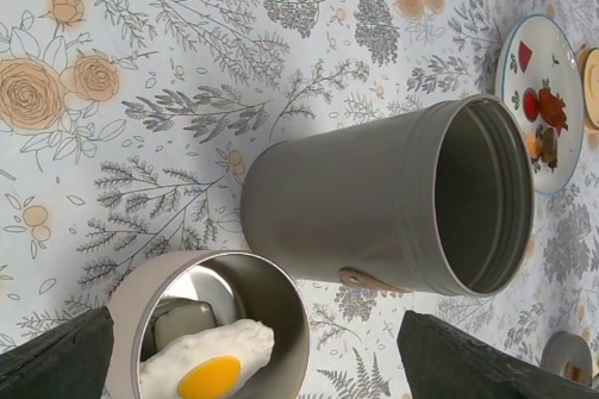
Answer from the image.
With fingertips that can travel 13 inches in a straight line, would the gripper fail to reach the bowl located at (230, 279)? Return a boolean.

False

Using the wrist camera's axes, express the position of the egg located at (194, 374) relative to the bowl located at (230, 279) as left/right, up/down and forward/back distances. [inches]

Left 0.6 inches / down 2.0 inches / back 2.2 inches.

